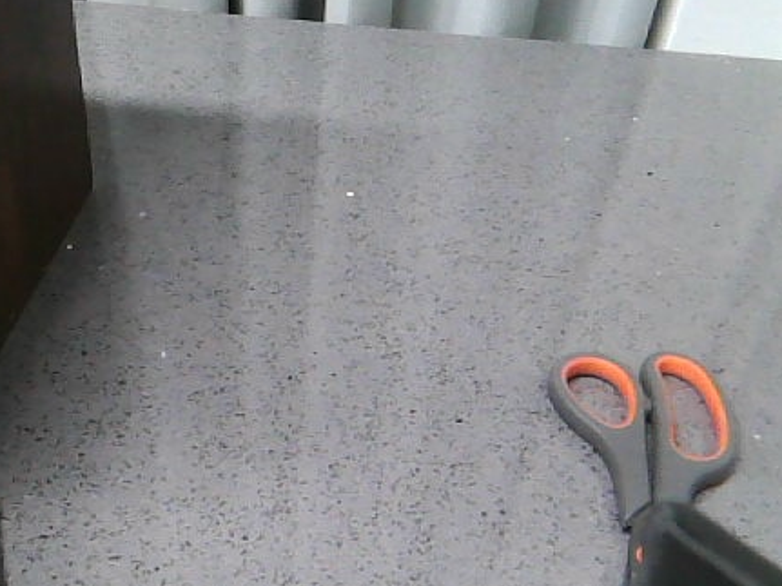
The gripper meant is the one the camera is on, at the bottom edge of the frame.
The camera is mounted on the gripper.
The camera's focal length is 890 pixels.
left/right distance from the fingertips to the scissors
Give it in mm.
Roughly 129mm to the right.
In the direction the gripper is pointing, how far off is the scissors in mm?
That'd be 211mm.
